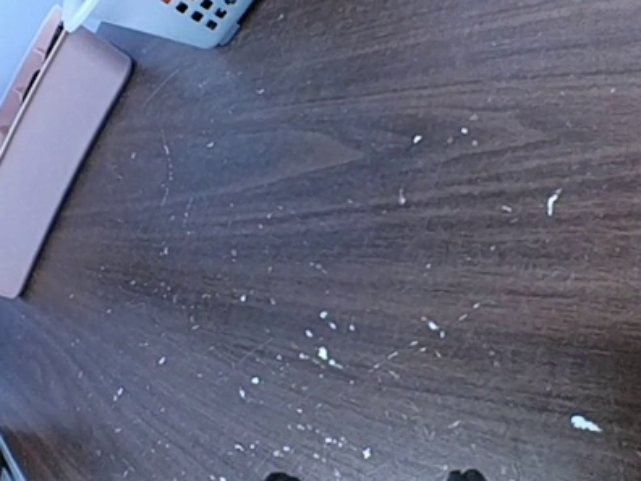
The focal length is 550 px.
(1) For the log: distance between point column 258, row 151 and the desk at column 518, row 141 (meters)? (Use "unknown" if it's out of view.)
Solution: 0.152
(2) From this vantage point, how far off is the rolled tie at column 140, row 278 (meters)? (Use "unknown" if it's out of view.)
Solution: unknown
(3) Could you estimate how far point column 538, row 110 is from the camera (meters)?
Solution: 0.175
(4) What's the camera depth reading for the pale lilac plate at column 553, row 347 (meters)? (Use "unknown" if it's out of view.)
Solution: unknown
